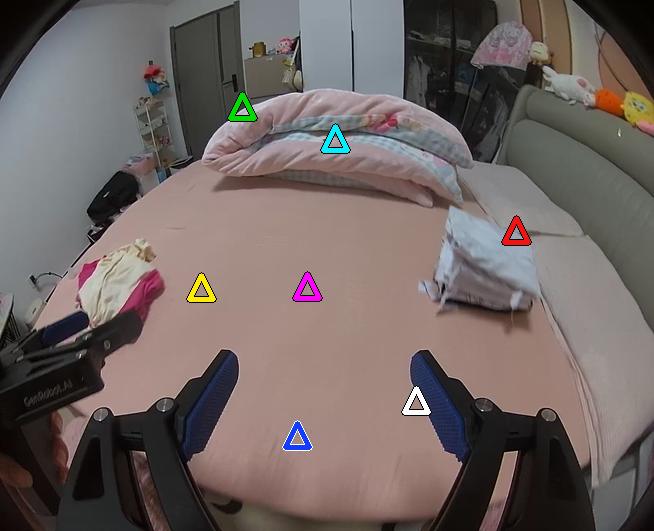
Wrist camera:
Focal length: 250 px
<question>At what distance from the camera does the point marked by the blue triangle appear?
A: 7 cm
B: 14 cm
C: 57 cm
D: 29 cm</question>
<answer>D</answer>
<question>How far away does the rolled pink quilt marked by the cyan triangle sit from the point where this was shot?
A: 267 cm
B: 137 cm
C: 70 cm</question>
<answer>C</answer>
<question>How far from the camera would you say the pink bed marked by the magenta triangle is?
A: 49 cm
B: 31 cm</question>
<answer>A</answer>
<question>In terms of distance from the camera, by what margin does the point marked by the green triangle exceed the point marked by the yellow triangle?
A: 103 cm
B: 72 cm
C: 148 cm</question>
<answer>C</answer>
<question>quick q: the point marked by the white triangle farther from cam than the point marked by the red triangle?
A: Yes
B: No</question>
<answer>B</answer>
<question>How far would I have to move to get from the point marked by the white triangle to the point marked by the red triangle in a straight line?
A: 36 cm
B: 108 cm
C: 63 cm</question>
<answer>C</answer>
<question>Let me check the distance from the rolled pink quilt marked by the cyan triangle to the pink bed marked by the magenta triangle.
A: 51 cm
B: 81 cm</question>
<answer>A</answer>
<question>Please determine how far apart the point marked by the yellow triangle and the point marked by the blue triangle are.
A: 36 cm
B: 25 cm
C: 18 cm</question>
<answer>A</answer>
